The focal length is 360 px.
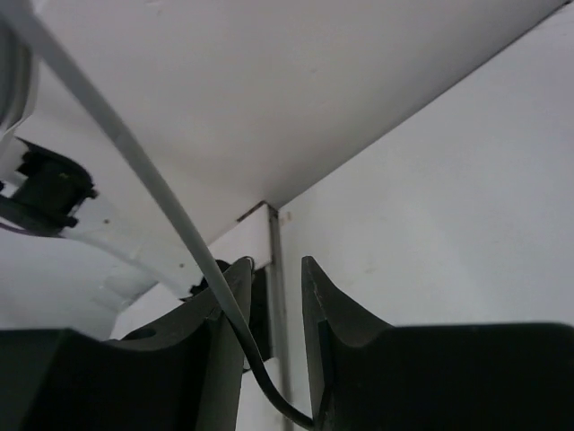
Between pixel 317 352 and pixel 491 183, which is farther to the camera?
pixel 491 183

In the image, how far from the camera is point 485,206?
1.476 feet

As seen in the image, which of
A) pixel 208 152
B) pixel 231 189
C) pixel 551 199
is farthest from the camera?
pixel 231 189

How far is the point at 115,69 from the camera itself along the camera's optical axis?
25.21 inches

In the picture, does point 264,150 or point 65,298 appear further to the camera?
point 65,298

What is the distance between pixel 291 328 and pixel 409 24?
582mm

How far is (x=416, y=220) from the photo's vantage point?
514 millimetres

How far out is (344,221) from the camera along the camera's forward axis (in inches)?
24.47

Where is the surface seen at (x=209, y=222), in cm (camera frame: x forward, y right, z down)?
(88.9, -19.9, 1.0)

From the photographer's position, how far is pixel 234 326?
102mm

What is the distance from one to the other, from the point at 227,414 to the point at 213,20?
0.665 m

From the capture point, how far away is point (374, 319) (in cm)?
8.1

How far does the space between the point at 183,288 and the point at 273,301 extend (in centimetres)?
16.2

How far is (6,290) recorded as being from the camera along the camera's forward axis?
1.066 m

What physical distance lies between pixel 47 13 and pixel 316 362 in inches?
28.93

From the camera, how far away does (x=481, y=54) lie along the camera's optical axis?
0.699m

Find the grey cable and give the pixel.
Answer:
(152,180)

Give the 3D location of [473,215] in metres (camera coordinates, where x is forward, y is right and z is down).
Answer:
(0.455, 0.239, -0.004)
